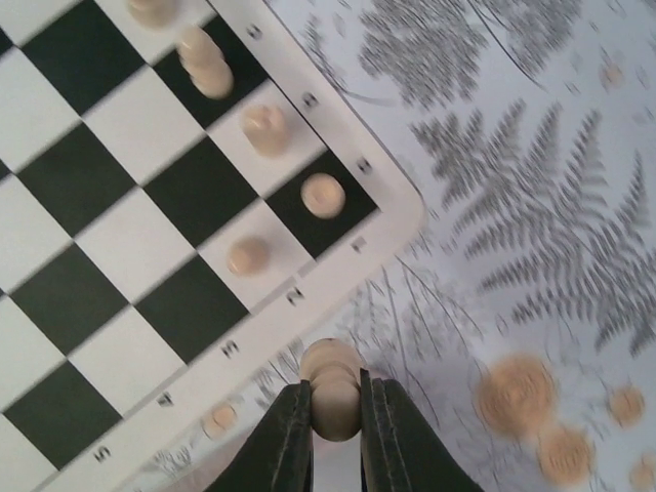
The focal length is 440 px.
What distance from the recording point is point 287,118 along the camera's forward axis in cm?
19.5

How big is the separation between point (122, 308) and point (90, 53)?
0.360ft

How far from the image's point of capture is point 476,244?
204 mm

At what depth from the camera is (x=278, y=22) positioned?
0.632 feet

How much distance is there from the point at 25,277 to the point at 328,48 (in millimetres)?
166

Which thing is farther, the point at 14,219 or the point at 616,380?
the point at 616,380

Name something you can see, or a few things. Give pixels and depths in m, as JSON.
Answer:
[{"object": "pale tan pawn", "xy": [333, 387], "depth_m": 0.091}]

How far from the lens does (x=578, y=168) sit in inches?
8.08

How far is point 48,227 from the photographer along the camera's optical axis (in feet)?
0.62

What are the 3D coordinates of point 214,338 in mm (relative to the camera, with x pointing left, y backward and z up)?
(51, -197, -42)

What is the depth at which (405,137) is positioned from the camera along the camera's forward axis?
19.9cm

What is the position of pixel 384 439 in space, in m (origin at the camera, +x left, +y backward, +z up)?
(-0.009, -0.068, -0.030)

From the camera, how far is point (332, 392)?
0.09 metres

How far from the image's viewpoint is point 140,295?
194mm

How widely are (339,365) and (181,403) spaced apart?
125mm

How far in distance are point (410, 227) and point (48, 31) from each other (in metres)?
0.18
